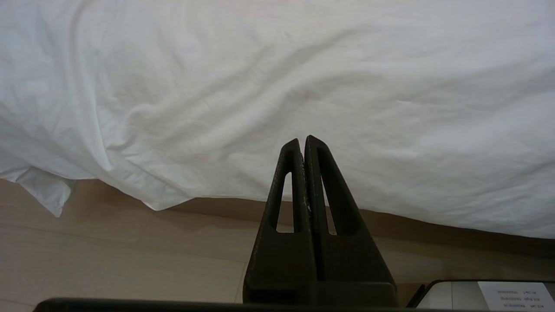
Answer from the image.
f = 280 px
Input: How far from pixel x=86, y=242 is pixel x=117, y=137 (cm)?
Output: Roughly 56.9 cm in a straight line.
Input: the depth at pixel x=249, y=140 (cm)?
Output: Approximately 41.3 cm.
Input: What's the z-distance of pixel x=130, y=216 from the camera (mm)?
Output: 891 mm from the camera.
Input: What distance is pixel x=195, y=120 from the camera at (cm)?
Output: Estimated at 41.7 cm.
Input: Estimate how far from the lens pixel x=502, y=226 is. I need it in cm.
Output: It's 40.6 cm away.
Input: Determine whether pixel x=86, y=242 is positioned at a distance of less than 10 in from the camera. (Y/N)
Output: N
